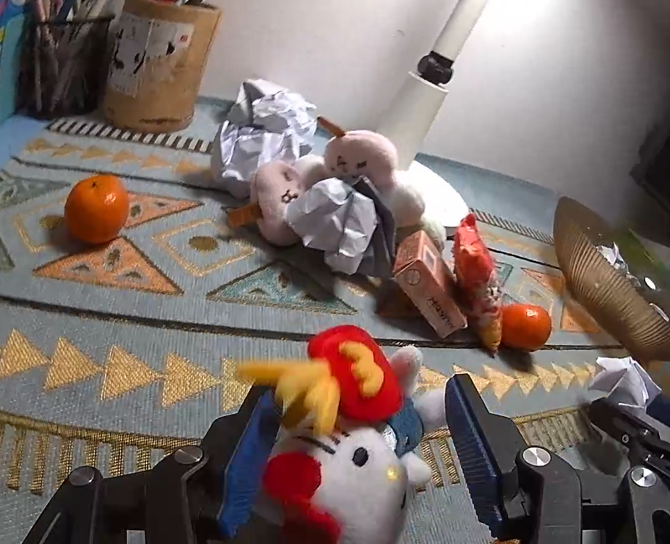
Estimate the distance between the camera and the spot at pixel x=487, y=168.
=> About 49.7 centimeters.
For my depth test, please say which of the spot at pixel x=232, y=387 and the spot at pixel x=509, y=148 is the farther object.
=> The spot at pixel x=509, y=148.
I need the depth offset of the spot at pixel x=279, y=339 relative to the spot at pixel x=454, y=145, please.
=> About -28.0 centimeters.
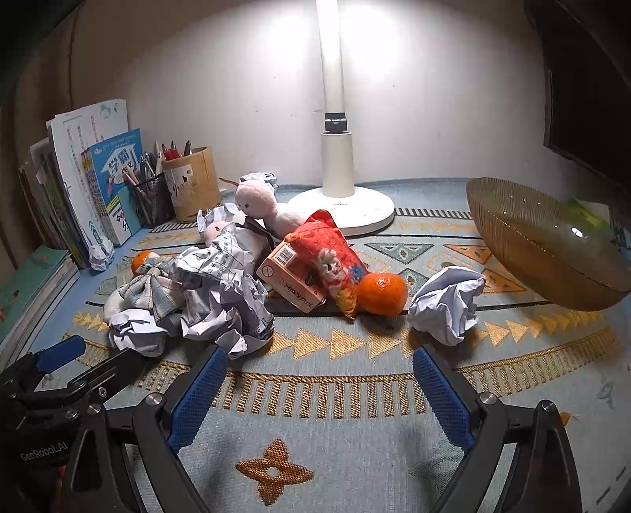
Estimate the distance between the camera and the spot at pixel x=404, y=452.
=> About 10.8 centimeters.
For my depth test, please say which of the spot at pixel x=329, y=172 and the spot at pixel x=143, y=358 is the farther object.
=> The spot at pixel x=329, y=172.
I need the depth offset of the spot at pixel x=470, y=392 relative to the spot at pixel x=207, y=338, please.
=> About -8.5 centimeters.
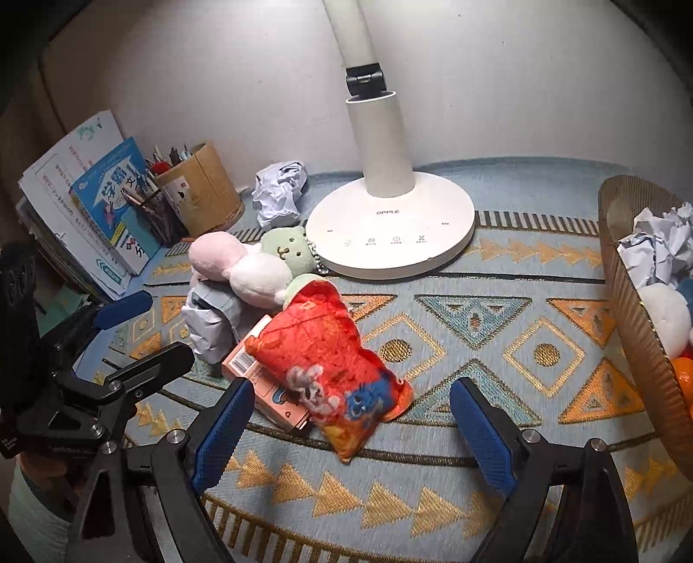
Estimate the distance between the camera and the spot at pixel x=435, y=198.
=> About 22.3 centimeters.
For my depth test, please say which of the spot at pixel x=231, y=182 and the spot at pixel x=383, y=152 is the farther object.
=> The spot at pixel x=231, y=182.
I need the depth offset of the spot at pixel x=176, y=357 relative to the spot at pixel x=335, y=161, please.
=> About -18.4 centimeters.
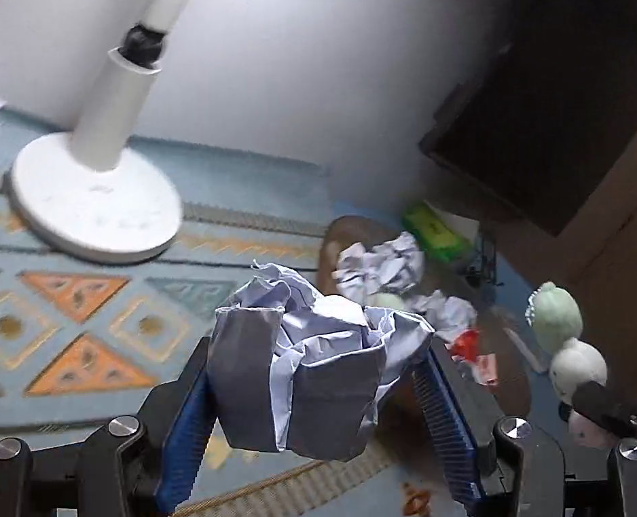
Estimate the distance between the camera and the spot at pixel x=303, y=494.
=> About 23.7 centimeters.
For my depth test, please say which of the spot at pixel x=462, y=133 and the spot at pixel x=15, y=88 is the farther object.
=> The spot at pixel x=462, y=133.
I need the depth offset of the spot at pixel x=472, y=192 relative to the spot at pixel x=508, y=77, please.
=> About 41.1 centimeters.
